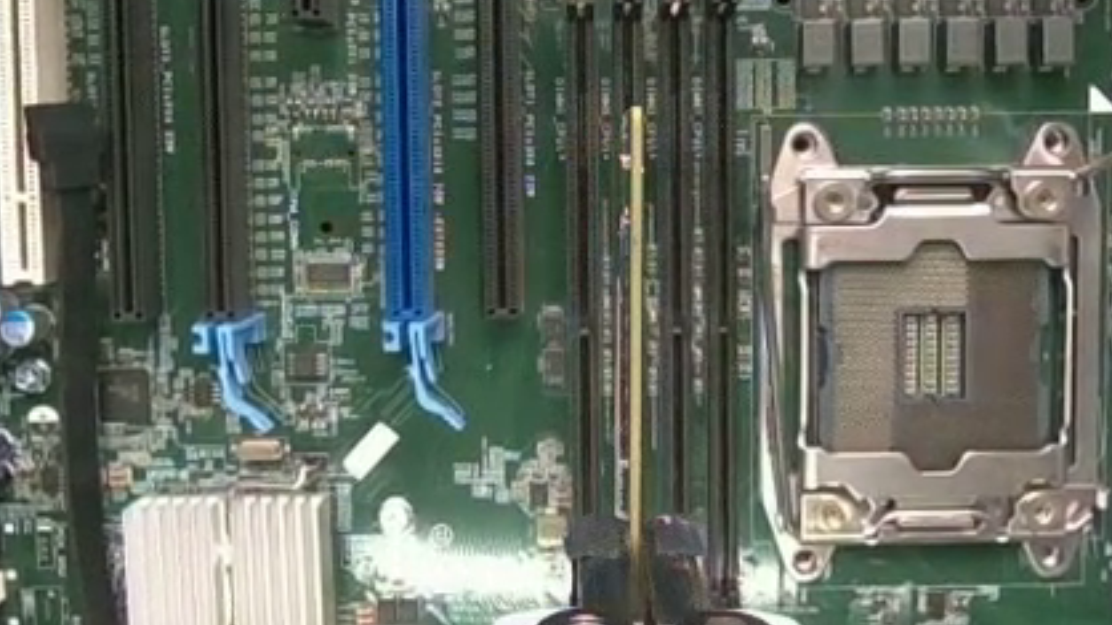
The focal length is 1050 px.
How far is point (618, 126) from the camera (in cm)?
23.2
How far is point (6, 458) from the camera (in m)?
0.238
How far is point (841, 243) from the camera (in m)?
0.230
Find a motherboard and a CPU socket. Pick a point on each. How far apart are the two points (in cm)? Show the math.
Motherboard: pixel (602, 115), depth ≈ 23.2 cm
CPU socket: pixel (935, 293), depth ≈ 23.3 cm
Offset in the image plane ≈ 8.4 cm
Depth offset = 23.3 - 23.2 = 0.1 cm
Straight-line distance = √(offset in the image plane² + depth offset²) = √(8.4² + 0.1²) = 8.4 cm
